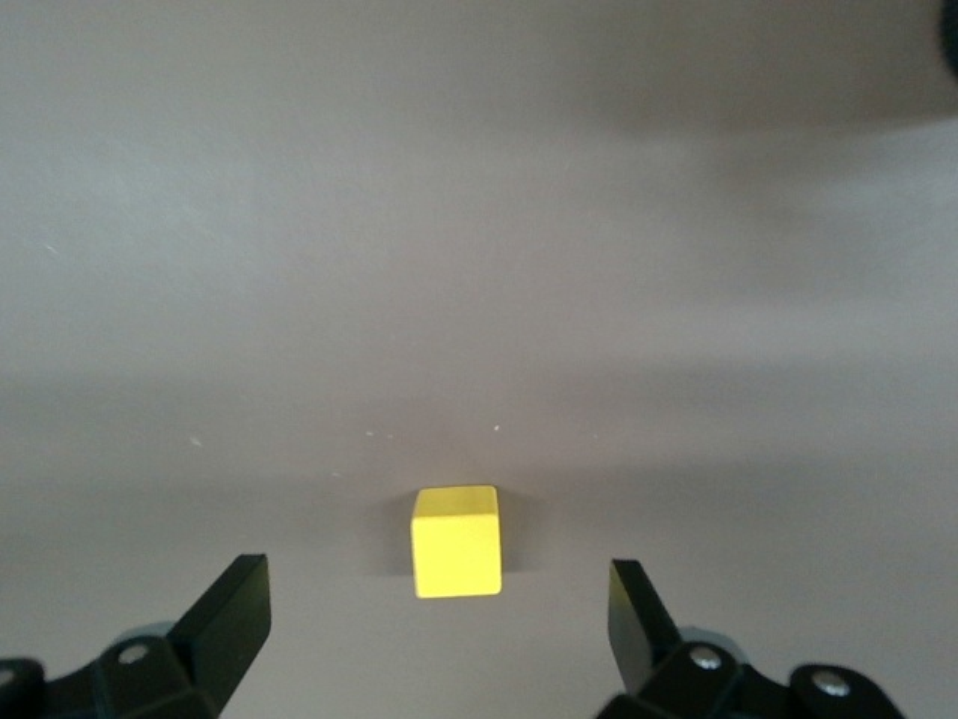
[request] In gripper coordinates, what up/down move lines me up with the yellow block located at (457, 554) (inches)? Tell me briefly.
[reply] You'd move 2.7 in down.
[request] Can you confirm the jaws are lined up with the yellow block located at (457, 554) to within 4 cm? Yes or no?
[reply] No.
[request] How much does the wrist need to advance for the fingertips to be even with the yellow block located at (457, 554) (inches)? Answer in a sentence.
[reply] The yellow block located at (457, 554) lies ahead of the gripper tips, along the gripper axis, by 6.2 in.
